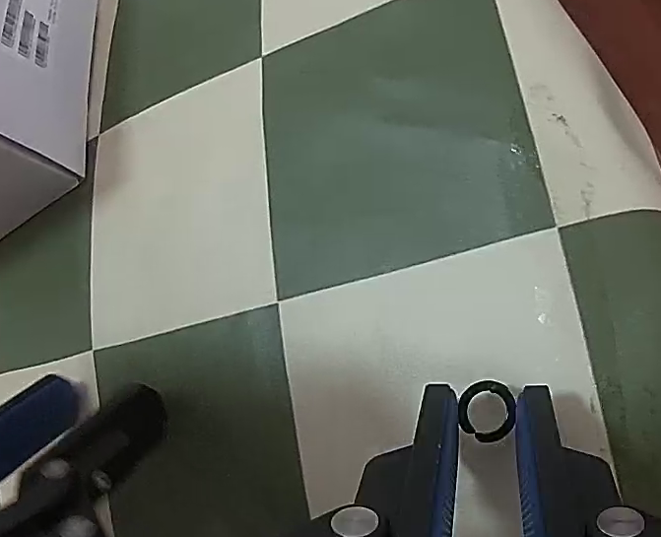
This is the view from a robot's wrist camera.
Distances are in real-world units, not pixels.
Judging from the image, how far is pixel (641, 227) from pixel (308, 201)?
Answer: approximately 8.5 cm
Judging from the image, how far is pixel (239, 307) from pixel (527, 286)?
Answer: approximately 7.7 cm
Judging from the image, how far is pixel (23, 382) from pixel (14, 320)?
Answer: approximately 2.5 cm
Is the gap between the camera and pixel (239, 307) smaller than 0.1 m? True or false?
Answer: false
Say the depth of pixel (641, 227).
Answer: approximately 12.2 cm
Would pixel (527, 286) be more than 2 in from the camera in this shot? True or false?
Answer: true
